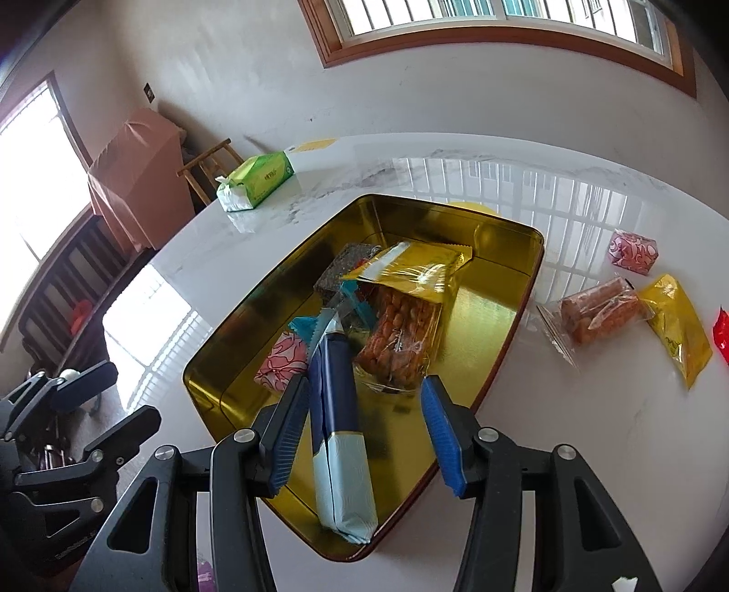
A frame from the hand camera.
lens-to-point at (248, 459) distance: 6.7 centimeters
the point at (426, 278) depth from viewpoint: 16.4 centimeters
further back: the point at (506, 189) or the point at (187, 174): the point at (187, 174)
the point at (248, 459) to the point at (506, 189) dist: 35.0 centimeters
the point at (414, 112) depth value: 89.7 centimeters
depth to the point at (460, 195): 29.4 centimeters
